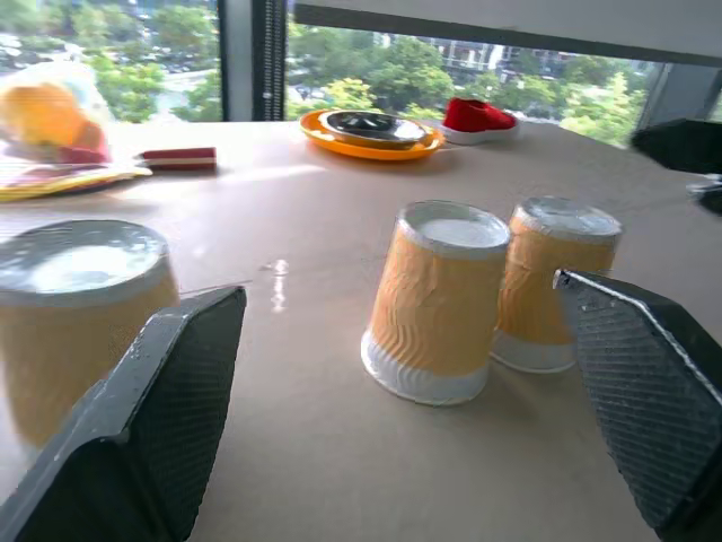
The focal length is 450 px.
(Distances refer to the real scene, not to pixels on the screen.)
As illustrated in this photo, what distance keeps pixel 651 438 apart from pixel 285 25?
3.106 ft

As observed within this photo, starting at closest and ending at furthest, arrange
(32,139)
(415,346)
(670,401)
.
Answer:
(670,401) < (415,346) < (32,139)

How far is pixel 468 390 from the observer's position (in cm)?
23.9

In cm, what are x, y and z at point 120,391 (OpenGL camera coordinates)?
(-3.3, -1.6, -6.1)

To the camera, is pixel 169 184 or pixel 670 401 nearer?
pixel 670 401

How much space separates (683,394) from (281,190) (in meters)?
0.43

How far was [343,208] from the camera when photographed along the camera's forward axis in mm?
439

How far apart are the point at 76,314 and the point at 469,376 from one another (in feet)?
0.59

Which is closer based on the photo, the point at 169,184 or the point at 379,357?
the point at 379,357

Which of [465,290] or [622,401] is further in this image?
[465,290]

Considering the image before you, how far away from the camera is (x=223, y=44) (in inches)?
38.36

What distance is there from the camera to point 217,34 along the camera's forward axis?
3.397 feet

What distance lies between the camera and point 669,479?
6.6cm

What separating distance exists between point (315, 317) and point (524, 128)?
708 mm

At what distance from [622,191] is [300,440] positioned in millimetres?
557

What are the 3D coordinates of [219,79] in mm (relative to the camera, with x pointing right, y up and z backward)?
(-346, 471, -1086)

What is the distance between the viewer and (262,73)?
34.26 inches

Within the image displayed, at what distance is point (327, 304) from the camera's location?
30.0 centimetres

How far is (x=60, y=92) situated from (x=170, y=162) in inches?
4.35

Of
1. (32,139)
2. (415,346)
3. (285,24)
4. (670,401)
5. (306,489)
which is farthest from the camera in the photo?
(285,24)

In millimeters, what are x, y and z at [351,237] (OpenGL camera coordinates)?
(-9, 30, -388)

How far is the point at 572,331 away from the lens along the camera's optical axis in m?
0.10

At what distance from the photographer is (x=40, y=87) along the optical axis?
0.40m
